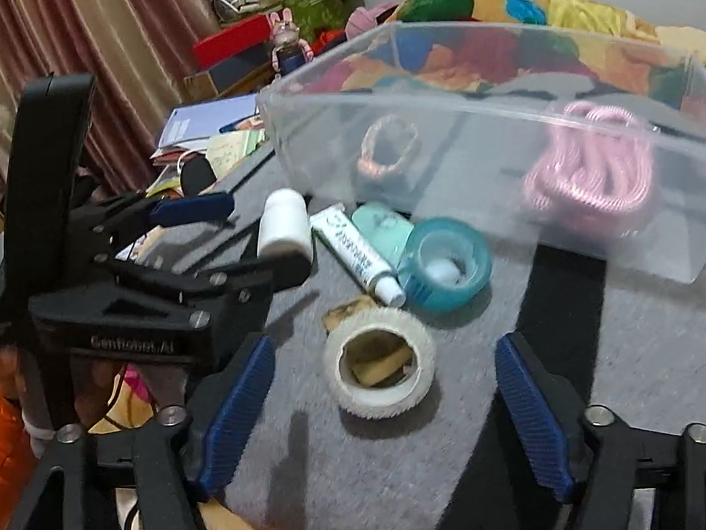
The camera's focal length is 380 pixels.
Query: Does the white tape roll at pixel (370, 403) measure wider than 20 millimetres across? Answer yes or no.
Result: Yes
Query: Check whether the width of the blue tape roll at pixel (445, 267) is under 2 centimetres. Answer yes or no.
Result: No
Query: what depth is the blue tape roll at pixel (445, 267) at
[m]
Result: Maybe 0.160 metres.
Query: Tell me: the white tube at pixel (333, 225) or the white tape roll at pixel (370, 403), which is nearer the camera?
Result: It looks like the white tape roll is nearer.
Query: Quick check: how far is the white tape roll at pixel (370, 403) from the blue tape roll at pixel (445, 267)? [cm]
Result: It comes to 6.7 centimetres.
